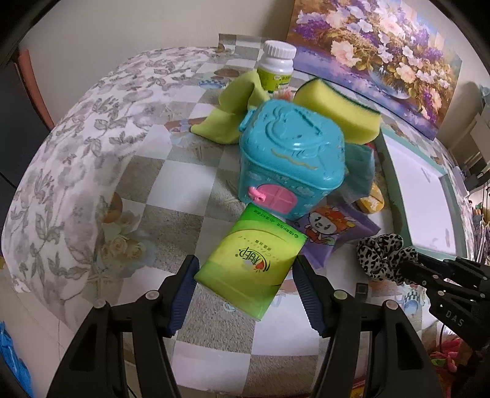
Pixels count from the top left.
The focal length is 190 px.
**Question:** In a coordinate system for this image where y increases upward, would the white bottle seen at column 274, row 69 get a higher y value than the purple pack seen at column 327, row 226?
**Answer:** Yes.

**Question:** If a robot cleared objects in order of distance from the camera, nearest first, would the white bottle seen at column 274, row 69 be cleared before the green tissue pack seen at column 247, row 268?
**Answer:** No.

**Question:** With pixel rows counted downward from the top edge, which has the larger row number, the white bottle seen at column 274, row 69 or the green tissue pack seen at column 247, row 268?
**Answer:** The green tissue pack.

